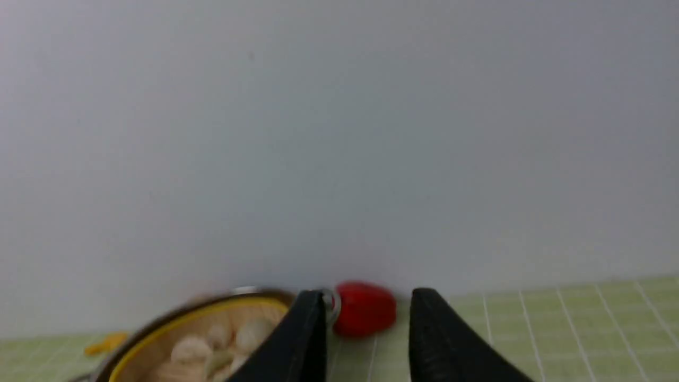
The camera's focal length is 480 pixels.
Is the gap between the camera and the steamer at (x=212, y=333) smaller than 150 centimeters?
Yes.
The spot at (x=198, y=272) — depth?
About 72.1 centimeters.
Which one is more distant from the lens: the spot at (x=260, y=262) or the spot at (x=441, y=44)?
The spot at (x=260, y=262).
